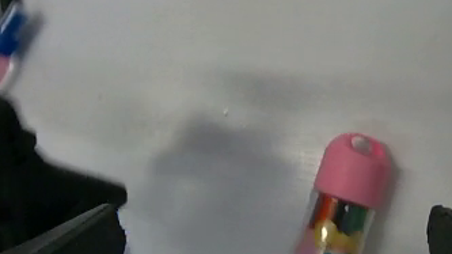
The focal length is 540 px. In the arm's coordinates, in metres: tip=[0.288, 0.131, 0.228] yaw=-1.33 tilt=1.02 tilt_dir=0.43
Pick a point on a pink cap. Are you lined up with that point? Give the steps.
Pink cap: pixel (353, 174)
Spot straight below the gripper: (386, 218)
Error right in the image ≈ -0.013 m
Error up in the image ≈ 0.026 m
Image right, in the arm's axes = (cos(yaw), sin(yaw)) = (cos(-1.33), sin(-1.33)) = (0.238, -0.971)
Image up, in the arm's axes = (-sin(yaw), cos(yaw)) = (0.971, 0.238)
Move = error right · image right + error up · image up = -0.013 · (0.238, -0.971) + 0.026 · (0.971, 0.238) = (0.022, 0.019) m
Goal = tip + move = (0.288, 0.131) + (0.022, 0.019) = (0.310, 0.150) m
Distance to move = √(0.022² + 0.019²) = 0.029 m
Lined up (within 0.02 m)? 0.029 ≥ 0.02, so no
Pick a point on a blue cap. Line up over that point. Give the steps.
Blue cap: pixel (3, 40)
Spot straight below the gripper: (386, 218)
Error right in the image ≈ -0.296 m
Error up in the image ≈ 0.141 m
Image right, in the arm's axes = (cos(yaw), sin(yaw)) = (cos(-1.33), sin(-1.33)) = (0.238, -0.971)
Image up, in the arm's axes = (-sin(yaw), cos(yaw)) = (0.971, 0.238)
Move = error right · image right + error up · image up = -0.296 · (0.238, -0.971) + 0.141 · (0.971, 0.238) = (0.066, 0.321) m
Goal = tip + move = (0.288, 0.131) + (0.066, 0.321) = (0.354, 0.452) m
Distance to move = √(0.066² + 0.321²) = 0.328 m
Lined up before the move (within 0.02 m)? 0.328 ≥ 0.02, so no
